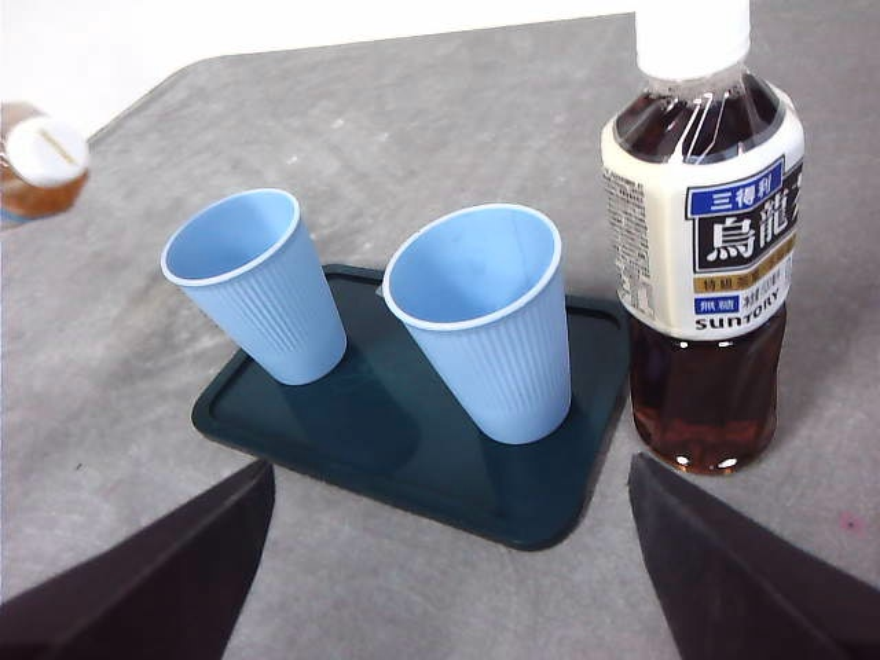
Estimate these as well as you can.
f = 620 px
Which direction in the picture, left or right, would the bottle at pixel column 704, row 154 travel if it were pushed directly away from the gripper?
Right
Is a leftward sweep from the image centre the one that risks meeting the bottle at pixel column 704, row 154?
No
